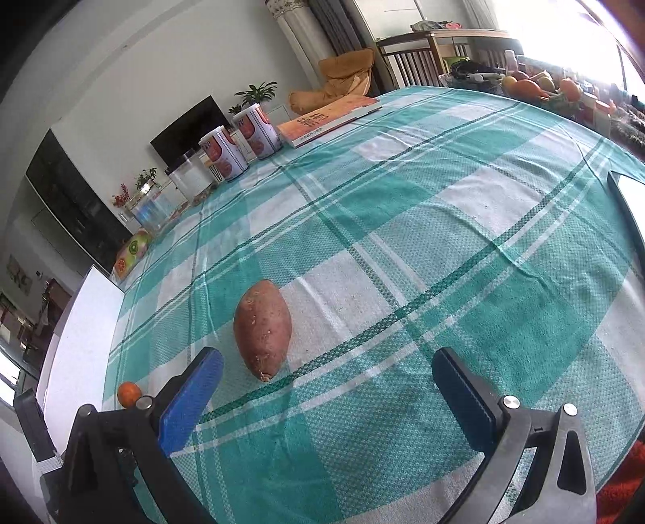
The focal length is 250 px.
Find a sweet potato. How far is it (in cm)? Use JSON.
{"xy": [263, 329], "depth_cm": 14.1}
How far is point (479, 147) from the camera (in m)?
0.216
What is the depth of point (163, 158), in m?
2.141
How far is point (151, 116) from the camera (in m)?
1.800
